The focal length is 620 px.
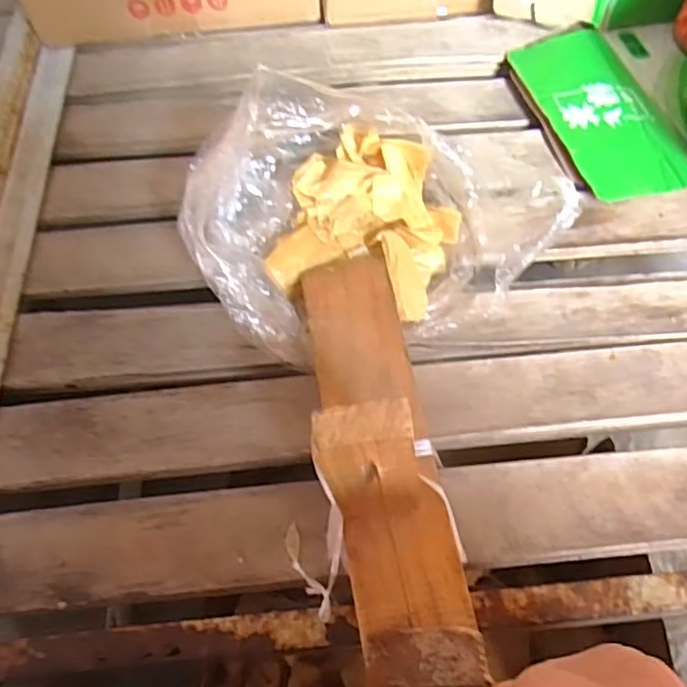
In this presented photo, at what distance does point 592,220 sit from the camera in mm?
477

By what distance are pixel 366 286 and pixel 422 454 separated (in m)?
0.124

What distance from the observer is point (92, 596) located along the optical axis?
352 mm

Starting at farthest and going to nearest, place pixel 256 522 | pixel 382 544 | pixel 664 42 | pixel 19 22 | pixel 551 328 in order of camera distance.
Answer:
pixel 19 22 > pixel 664 42 > pixel 551 328 > pixel 256 522 > pixel 382 544

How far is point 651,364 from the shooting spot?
399mm

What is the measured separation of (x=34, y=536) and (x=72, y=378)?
106mm

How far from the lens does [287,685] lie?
1.396 ft

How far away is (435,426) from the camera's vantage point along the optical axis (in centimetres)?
38.0

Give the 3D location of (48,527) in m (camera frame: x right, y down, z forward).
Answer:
(-0.174, 0.109, 0.375)

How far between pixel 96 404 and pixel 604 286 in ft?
1.177

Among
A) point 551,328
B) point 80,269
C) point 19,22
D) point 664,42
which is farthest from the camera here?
point 19,22

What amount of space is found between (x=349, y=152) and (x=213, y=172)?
4.38 inches

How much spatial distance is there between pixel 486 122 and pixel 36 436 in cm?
43.4

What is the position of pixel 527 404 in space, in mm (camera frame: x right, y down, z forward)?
(118, 40, 390)

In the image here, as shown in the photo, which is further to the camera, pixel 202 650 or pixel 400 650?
pixel 202 650

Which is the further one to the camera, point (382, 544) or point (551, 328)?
point (551, 328)

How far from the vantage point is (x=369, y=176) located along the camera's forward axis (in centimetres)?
43.9

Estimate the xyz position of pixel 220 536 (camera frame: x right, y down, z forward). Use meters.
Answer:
(-0.071, 0.112, 0.360)

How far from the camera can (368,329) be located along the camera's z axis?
0.399 metres

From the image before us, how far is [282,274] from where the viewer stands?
16.69 inches

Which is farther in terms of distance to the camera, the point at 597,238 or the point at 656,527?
the point at 597,238

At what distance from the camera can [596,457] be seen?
0.370 m

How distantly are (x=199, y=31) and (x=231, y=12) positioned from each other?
4.0 cm
